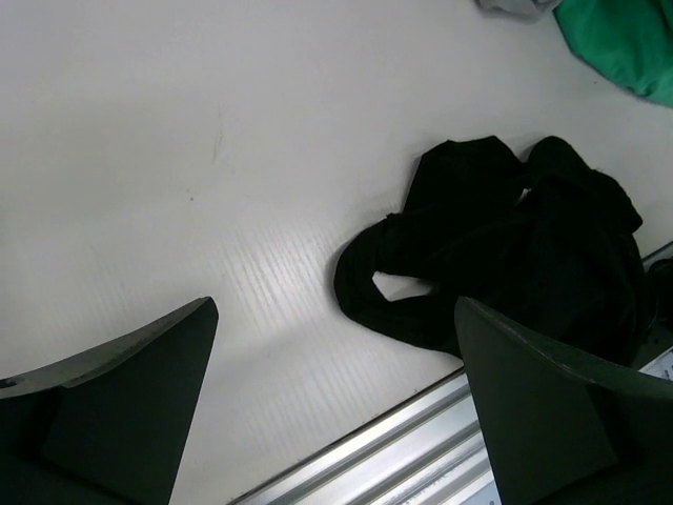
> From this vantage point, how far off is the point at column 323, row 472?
roughly 293 millimetres
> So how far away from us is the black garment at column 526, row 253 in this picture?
roughly 291 millimetres
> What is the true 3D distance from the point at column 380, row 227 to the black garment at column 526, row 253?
roughly 106 millimetres
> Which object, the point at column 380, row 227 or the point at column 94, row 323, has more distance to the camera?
the point at column 380, row 227
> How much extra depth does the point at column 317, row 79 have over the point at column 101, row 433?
roughly 251 millimetres
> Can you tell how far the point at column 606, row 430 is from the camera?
roughly 66 millimetres
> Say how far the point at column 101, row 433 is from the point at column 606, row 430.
roughly 91 millimetres
